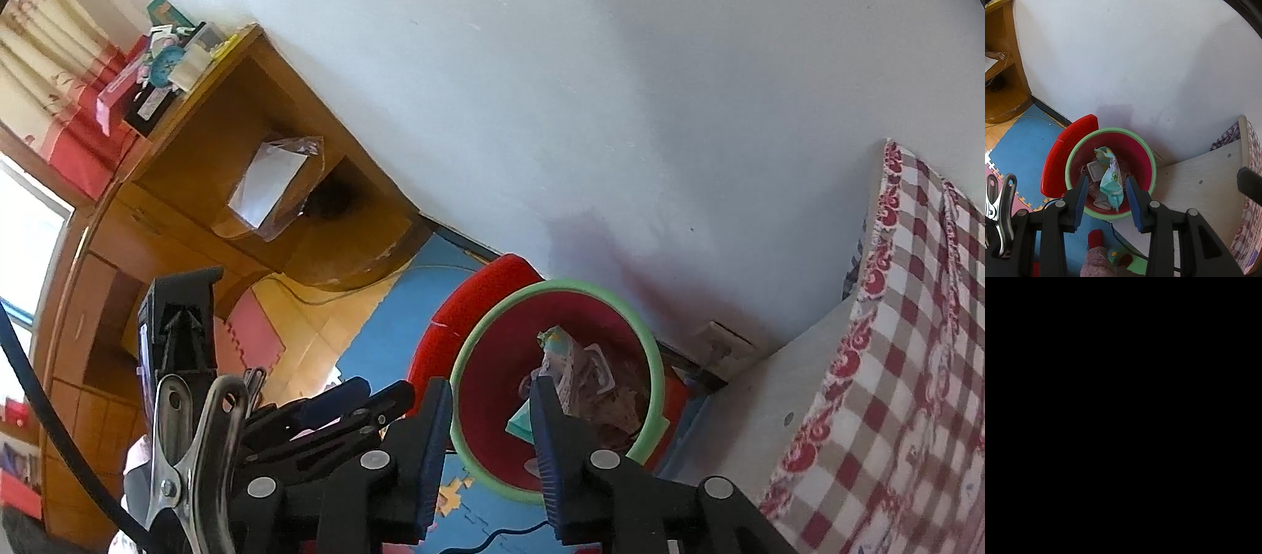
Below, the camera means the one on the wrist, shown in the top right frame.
Would you say the white plastic cup lid located at (1095, 172) or the pale blue patterned wrapper located at (1112, 177) is farther from the camera?
1: the white plastic cup lid
2: the pale blue patterned wrapper
1
i need the depth for point (1035, 64)
1: 17.0 inches
2: 24.0 inches
1
At what distance from the camera does point (1198, 129) appear?
1: 13.4 inches
2: 26.8 inches
1
